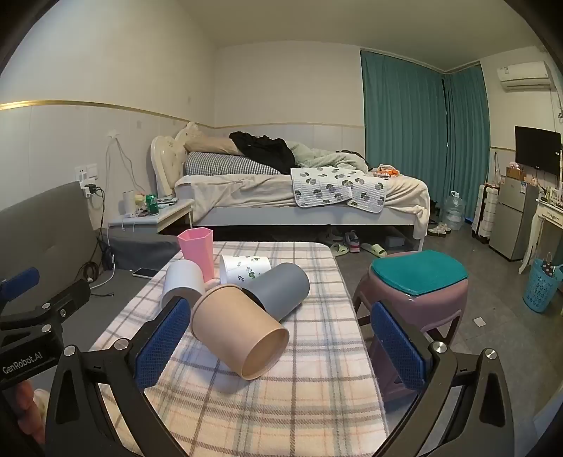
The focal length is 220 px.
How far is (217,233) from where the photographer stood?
1793 millimetres

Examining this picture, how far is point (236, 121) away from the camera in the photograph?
8.661 ft

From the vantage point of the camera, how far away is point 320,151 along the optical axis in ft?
6.581

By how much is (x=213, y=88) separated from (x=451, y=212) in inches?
139.43

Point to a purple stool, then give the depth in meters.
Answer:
[423, 309], 0.388 meters

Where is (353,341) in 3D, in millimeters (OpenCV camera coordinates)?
(97, 141, 254)

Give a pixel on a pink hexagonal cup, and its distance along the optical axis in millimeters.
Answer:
[198, 251], 375 millimeters

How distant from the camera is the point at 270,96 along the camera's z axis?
98.78 inches

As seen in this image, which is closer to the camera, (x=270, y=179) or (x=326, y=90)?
(x=270, y=179)

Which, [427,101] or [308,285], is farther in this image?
[427,101]

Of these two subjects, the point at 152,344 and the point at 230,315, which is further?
the point at 230,315

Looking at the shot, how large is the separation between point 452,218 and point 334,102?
2.161m

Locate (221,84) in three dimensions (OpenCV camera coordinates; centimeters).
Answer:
(-84.0, -213.4, 243.9)

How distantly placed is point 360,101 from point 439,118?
1414 mm

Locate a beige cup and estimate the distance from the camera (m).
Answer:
[239,334], 0.191 m

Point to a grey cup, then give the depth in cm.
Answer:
(278, 290), 28.5 cm

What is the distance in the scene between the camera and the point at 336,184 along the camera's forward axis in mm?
1405

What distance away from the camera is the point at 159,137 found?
134.0 centimetres

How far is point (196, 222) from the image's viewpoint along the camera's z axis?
4.920 feet

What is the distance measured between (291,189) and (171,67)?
5.425 feet

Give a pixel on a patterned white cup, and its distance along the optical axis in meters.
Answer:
(246, 269), 0.353 meters

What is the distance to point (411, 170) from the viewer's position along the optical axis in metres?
2.762
